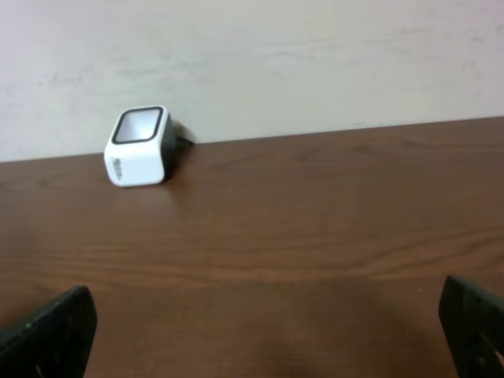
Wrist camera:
how far is the white cube scanner at pixel 140,152 away from the gripper tips
I need it in m.

That's about 0.423 m.

